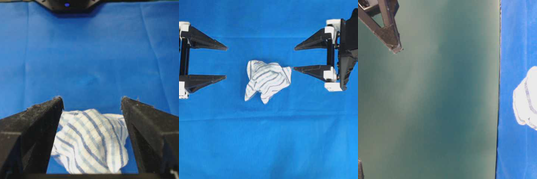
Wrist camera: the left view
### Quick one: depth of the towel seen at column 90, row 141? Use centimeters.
Its depth is about 33.6cm.

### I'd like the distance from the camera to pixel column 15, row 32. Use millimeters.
Pixel column 15, row 32 sits about 571mm away.

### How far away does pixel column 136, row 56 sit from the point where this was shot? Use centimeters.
Close to 53.1cm.

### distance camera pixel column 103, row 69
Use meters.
Roughly 0.508m.

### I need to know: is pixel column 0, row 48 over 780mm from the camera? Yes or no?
No

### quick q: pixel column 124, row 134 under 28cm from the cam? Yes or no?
No

